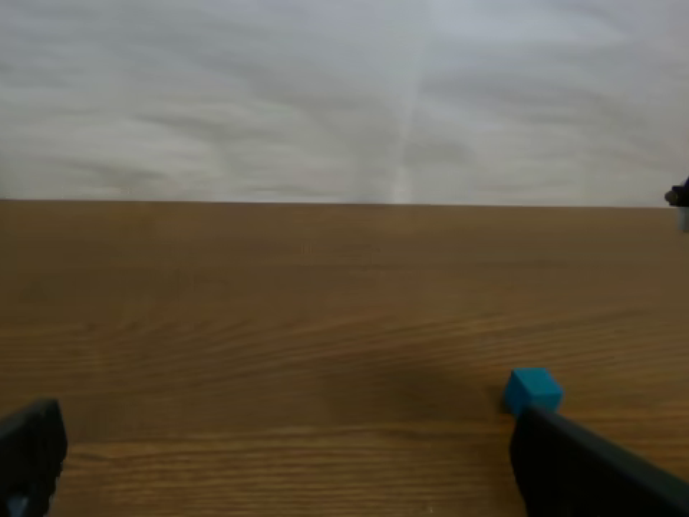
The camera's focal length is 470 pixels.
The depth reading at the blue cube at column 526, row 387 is 12.8 inches.
